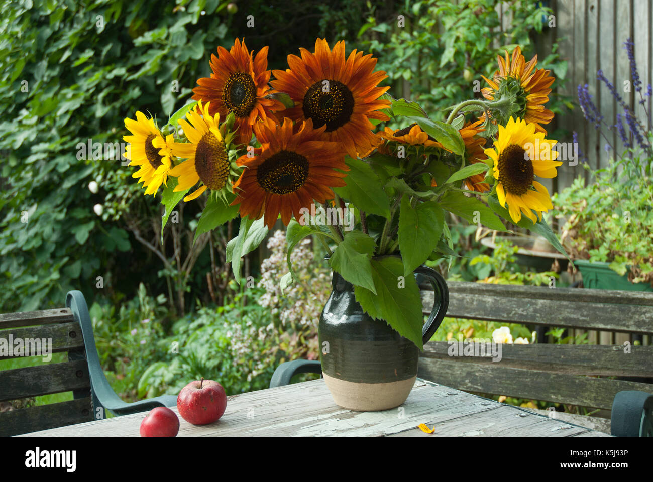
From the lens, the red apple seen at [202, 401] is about 150 centimetres away.
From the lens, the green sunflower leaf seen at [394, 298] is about 142 centimetres away.
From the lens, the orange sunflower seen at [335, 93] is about 134 centimetres away.
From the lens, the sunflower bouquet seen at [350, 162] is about 137 centimetres away.
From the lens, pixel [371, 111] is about 134 centimetres away.
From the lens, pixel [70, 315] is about 208 centimetres away.
